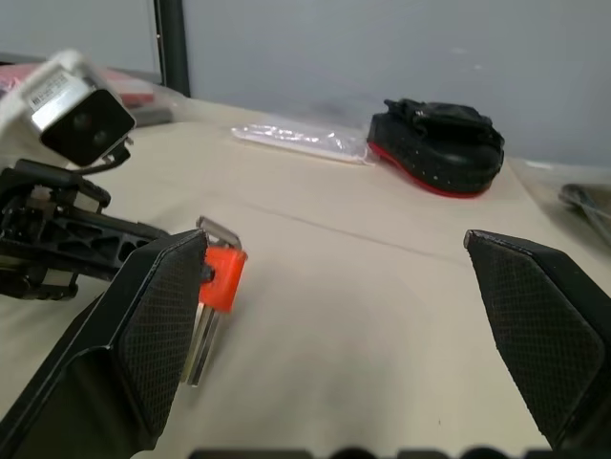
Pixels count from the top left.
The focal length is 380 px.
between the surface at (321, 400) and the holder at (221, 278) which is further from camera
the surface at (321, 400)

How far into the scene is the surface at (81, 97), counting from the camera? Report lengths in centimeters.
~16.4 centimeters

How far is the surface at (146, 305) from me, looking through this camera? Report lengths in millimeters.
~66 millimeters

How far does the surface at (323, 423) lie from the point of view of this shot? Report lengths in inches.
~7.2 inches

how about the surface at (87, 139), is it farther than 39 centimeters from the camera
nope

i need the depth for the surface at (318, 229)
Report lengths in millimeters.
~365 millimeters

